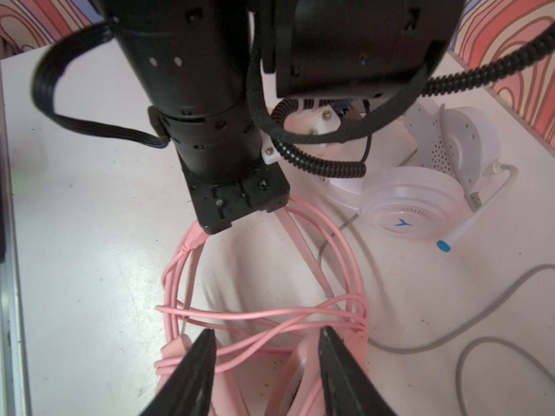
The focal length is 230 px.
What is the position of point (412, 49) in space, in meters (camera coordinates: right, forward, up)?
(0.045, 0.079, 0.049)

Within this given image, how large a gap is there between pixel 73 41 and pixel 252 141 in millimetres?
89

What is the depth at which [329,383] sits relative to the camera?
0.083 metres

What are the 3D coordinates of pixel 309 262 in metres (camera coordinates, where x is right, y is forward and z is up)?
(0.036, 0.280, -0.061)

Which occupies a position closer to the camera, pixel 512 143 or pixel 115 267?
pixel 115 267

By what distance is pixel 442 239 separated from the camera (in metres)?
0.182

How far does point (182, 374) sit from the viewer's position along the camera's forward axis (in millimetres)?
69

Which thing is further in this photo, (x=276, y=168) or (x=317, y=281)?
(x=317, y=281)

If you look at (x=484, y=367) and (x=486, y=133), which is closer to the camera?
(x=486, y=133)

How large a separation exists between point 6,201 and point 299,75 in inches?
16.70

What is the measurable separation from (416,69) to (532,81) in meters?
0.464

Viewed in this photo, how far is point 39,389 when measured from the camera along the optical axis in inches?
9.01

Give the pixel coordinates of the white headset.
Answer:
(406,208)

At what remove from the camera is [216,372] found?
144 mm

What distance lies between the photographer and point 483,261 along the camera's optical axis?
29.4cm

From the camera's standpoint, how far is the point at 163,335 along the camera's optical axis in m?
0.250

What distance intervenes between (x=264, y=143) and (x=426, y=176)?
0.152m

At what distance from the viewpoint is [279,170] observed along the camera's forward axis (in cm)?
16.5
